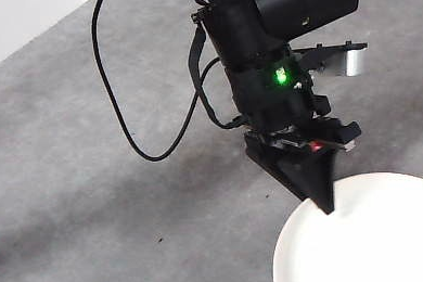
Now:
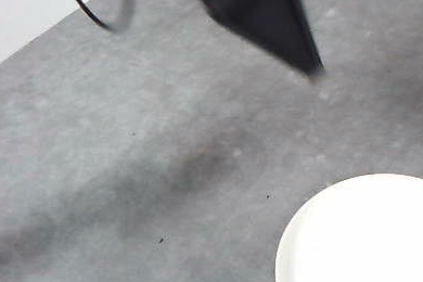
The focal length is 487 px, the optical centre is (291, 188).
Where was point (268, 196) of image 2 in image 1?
[267, 196]
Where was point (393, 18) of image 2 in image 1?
[392, 18]
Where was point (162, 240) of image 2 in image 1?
[161, 240]
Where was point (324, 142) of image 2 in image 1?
hidden
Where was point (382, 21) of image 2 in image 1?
[382, 20]
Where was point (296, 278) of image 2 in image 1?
[295, 278]
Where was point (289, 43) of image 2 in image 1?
moved
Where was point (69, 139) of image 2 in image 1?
[69, 139]
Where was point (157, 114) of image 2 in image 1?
[157, 114]
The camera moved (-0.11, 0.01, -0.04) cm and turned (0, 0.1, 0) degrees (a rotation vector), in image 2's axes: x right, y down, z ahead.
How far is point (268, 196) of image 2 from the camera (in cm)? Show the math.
In image 1: (267, 196)
Lens distortion: small
Corrected for the turn = (267, 196) rotated by (0, -0.1, 0) degrees = (266, 196)
Disparity in x = 266 - 268 = -2 px, too small to triangulate
Estimated depth ≈ 52.9 cm
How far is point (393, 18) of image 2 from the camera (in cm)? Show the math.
In image 1: (392, 18)
Lens distortion: small
Corrected for the turn = (392, 18) rotated by (0, -0.1, 0) degrees = (391, 18)
Disparity in x = 391 - 393 = -2 px, too small to triangulate
Estimated depth ≈ 69.5 cm
